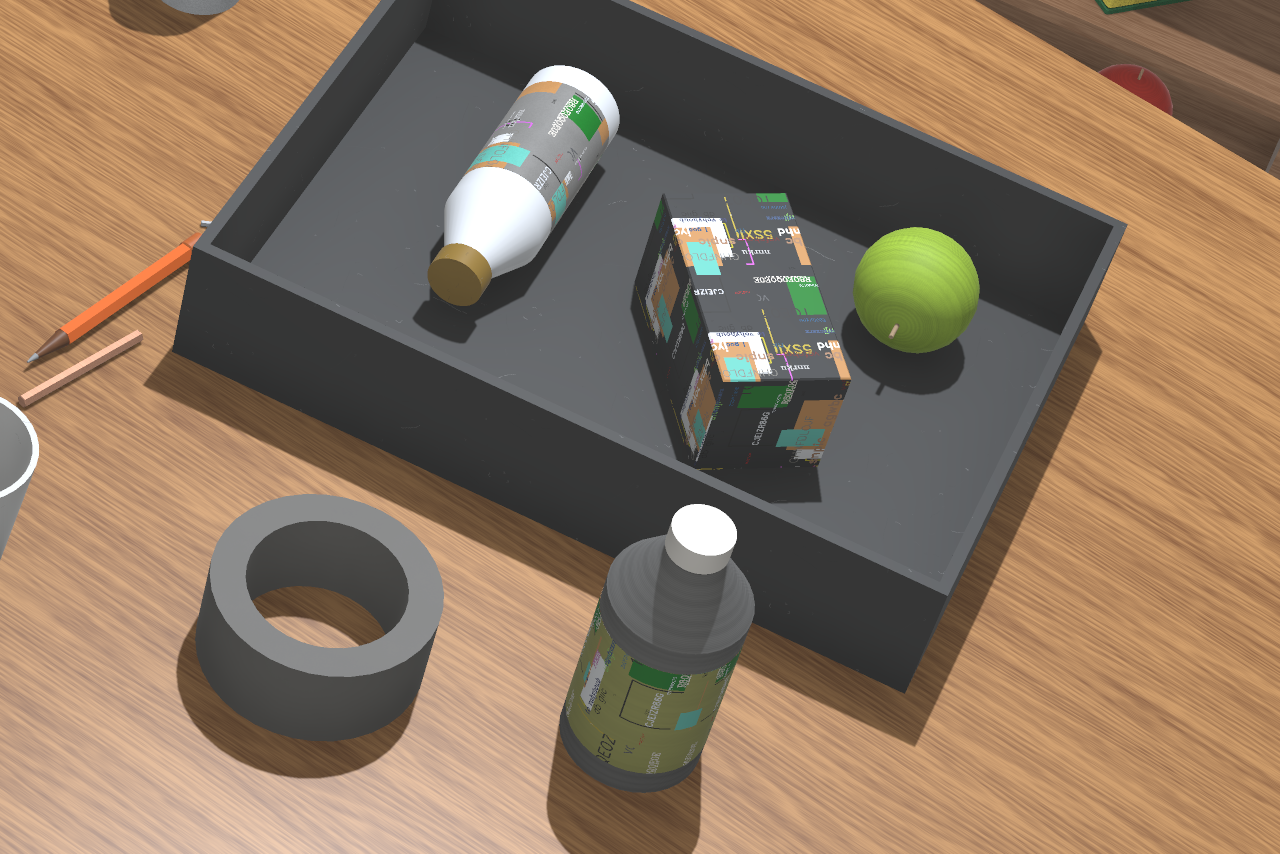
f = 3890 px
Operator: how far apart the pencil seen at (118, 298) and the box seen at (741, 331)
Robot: about 0.31m
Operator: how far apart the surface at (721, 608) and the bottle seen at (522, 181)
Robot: about 0.34m
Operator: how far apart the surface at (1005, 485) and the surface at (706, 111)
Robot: about 0.27m
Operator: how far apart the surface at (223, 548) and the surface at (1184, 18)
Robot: about 1.51m
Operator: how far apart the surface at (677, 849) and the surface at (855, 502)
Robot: about 0.25m
